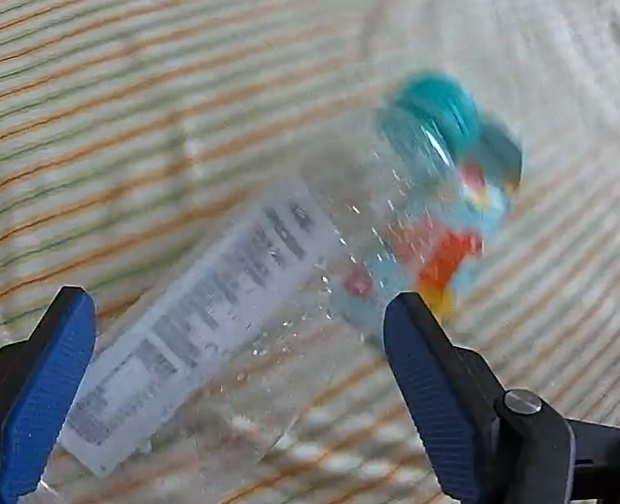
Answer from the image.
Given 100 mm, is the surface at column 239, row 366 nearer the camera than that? no
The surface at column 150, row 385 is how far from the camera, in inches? 5.9 in
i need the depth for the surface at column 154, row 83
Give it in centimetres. 17.6 cm
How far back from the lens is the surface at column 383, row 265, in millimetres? 178 mm
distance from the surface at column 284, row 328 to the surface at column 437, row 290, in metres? 0.056 m
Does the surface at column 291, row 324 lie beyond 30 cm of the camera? no
